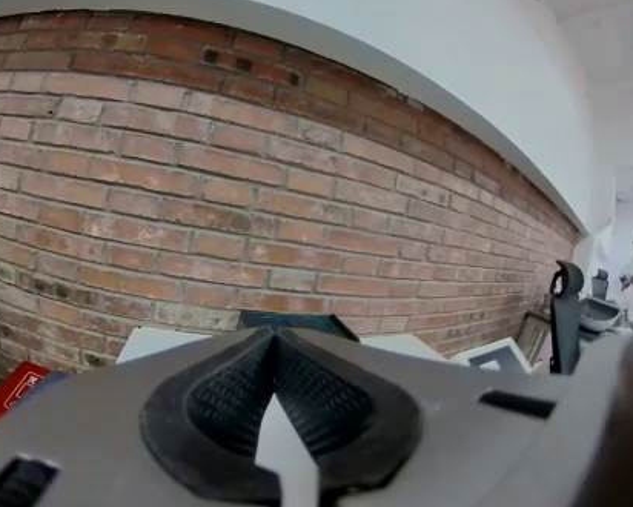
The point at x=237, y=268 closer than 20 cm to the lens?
No.
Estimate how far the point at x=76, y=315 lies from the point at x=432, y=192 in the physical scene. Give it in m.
Around 1.023 m.
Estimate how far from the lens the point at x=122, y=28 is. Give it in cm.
Around 24.8 cm.
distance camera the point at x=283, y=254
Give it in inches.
Around 20.9 in.
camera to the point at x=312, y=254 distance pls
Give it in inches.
Around 22.1 in.
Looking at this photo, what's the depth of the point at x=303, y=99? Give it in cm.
Around 45.9 cm.
